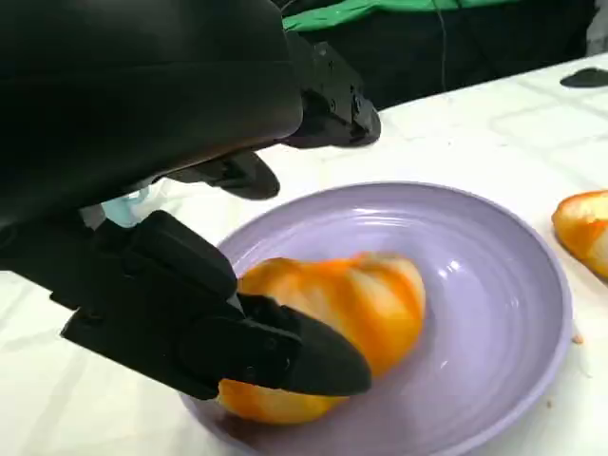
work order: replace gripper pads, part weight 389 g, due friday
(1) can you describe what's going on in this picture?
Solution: a black robot gripper is reaching over a round purple plate that holds an orange and cream bread-like item. another similar piece sits on the white surface at the right edge. the background is dark, with something green along the top.
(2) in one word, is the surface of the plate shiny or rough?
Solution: shiny
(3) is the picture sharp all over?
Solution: no, it's a bit soft, and the item by the gripper looks blurry.
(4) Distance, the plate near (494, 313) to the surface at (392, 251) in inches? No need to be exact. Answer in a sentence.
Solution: A straight line from the plate near (494, 313) to the surface at (392, 251) would be 3 inches long.
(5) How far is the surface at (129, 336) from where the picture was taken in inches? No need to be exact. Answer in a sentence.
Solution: The camera is separated from the surface at (129, 336) by 3 inches.
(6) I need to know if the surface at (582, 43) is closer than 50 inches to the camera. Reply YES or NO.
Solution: YES
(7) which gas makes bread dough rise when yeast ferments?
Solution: carbon dioxide
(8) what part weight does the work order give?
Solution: 389 g
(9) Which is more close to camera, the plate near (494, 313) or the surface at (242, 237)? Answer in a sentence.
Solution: When the plate near (494, 313) and the surface at (242, 237) are compared by distance to the camera, the closer is the plate near (494, 313).
